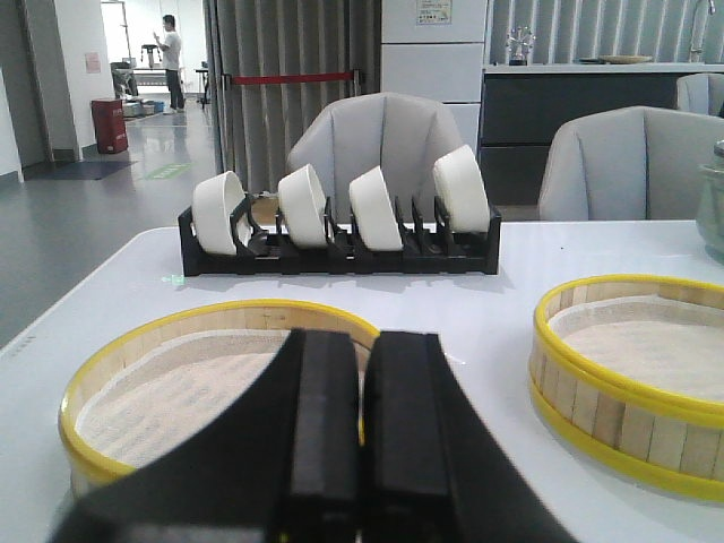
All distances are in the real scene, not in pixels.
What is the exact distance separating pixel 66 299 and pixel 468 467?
0.669m

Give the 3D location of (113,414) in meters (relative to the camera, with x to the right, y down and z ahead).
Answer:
(-0.175, 0.118, 0.393)

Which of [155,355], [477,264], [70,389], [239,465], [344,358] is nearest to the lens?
[239,465]

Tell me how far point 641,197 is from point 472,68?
6.815ft

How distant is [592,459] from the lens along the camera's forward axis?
0.387m

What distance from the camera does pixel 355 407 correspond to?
0.303 feet

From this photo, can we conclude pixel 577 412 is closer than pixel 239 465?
No

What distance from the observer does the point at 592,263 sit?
29.32 inches

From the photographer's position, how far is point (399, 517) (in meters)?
0.072

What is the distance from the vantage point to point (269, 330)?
1.595 feet

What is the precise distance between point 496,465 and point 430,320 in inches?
20.26

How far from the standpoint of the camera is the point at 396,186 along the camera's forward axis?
59.34 inches

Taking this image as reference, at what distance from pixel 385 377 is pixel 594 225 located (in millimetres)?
886

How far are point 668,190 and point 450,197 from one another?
58.5 cm

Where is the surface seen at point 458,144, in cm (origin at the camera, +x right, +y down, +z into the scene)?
(24.5, -26.2, 142.0)

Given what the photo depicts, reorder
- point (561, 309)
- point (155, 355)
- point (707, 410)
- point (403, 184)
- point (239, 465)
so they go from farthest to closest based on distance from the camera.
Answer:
point (403, 184) > point (561, 309) > point (155, 355) > point (707, 410) > point (239, 465)

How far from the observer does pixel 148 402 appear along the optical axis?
40.6 cm

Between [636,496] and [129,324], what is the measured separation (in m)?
0.484

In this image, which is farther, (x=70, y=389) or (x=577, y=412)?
(x=577, y=412)

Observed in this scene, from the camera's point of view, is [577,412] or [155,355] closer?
[577,412]

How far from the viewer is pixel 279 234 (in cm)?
77.7

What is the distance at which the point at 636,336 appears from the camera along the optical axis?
0.489 meters

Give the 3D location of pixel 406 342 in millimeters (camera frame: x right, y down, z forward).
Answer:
(9, 19, 112)
